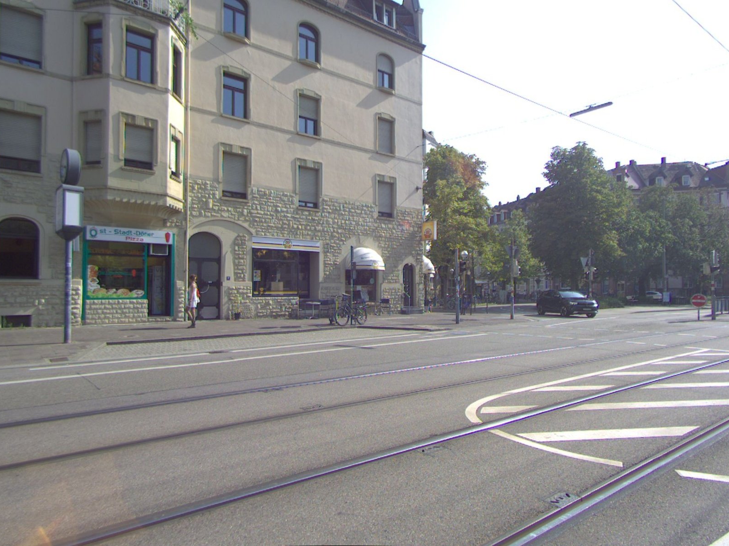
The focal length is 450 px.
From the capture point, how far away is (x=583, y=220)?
36.9 m

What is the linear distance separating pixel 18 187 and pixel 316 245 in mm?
12014

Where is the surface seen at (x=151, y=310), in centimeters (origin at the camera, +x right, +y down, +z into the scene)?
(-900, 154, 1851)

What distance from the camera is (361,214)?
78.6ft

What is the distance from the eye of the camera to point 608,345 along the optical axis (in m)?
11.7

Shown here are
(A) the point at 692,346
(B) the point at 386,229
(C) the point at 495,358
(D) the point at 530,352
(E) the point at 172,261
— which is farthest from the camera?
(B) the point at 386,229

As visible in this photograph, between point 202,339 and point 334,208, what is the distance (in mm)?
11059

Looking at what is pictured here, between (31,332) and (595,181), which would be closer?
(31,332)

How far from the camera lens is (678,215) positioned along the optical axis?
49230mm

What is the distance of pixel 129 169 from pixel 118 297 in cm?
454

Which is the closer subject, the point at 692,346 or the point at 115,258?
the point at 692,346

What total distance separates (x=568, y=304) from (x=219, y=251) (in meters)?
19.8

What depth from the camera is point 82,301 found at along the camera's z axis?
1556cm

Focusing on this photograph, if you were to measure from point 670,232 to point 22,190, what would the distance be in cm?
5469

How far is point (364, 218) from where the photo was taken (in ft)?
79.0

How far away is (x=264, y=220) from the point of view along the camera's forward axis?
20322mm

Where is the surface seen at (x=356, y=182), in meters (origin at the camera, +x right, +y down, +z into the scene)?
(-0.43, -4.62, 23.90)

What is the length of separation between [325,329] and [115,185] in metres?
8.98

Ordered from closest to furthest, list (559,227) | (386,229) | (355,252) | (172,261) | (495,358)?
1. (495,358)
2. (172,261)
3. (355,252)
4. (386,229)
5. (559,227)

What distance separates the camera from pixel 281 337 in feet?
47.5

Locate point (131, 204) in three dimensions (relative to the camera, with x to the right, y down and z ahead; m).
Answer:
(-8.54, -2.44, 16.08)

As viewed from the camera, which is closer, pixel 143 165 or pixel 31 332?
pixel 31 332

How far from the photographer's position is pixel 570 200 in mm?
36830
